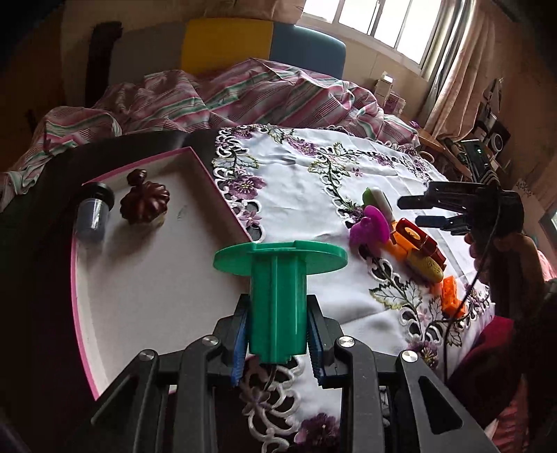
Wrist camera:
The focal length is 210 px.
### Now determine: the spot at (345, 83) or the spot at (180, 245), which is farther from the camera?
The spot at (345, 83) is further away.

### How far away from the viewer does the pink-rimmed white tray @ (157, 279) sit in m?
0.191 metres, roughly.

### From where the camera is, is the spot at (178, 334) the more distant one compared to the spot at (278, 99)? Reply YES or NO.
NO

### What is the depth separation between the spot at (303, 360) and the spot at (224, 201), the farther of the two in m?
The gap is 0.056 metres.

